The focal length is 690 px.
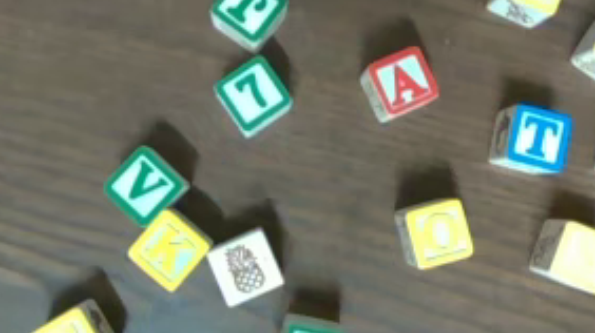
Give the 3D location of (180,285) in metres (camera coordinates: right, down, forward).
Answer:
(-0.063, 0.064, 0.372)

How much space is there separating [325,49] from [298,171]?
70mm

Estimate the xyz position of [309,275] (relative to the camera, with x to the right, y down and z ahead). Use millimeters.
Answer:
(6, 59, 376)

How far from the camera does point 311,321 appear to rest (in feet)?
1.158

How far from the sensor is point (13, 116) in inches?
14.63

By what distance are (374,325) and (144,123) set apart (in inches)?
6.58

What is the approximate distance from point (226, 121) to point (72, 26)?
0.100 m

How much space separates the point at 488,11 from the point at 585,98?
2.92 inches

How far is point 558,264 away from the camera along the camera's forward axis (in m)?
0.354

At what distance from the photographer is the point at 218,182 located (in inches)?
14.81

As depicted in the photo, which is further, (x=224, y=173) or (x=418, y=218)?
(x=224, y=173)

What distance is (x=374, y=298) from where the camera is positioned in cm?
37.8

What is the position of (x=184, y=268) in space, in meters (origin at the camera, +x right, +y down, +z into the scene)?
(-0.056, 0.051, 0.343)

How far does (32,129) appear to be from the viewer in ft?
1.220

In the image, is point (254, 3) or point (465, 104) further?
point (465, 104)

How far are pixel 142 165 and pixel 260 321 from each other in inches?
4.18

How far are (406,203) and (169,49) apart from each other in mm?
156

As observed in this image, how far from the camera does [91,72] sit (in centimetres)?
37.5

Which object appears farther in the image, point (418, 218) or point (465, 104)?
point (465, 104)

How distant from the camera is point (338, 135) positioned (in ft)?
1.250

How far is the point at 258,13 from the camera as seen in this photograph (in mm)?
352
